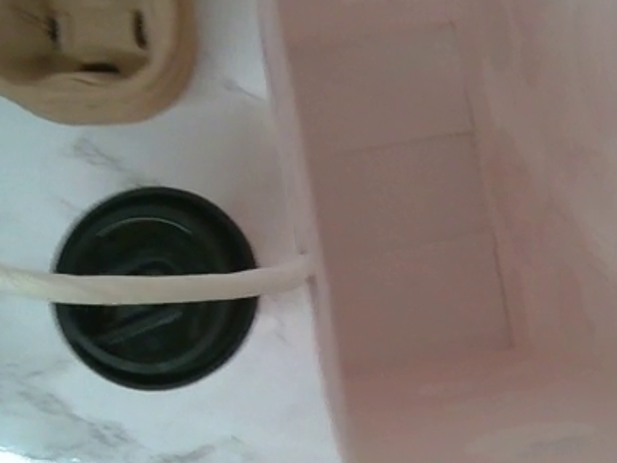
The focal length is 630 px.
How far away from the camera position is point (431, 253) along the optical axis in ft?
1.238

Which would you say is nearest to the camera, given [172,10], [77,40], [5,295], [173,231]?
[173,231]

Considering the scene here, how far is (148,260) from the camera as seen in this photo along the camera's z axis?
10.68 inches

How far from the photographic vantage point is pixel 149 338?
0.269 meters

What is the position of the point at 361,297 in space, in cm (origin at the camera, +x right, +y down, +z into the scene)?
(3.2, 4.0, 37.7)

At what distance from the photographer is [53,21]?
37.2cm

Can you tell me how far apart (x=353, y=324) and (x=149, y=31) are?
192mm

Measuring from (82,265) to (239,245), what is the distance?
6.5 centimetres

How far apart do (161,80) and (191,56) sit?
3.1 cm

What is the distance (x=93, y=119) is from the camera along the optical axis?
0.350m

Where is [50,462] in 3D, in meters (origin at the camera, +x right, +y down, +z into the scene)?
(-0.155, 0.140, 0.389)

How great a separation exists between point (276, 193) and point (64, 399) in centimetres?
17.9

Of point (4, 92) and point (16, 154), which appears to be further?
point (16, 154)

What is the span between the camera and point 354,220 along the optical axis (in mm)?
383

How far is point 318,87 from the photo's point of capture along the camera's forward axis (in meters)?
0.391

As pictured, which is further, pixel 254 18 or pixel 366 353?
pixel 254 18

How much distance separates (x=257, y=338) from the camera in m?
0.388
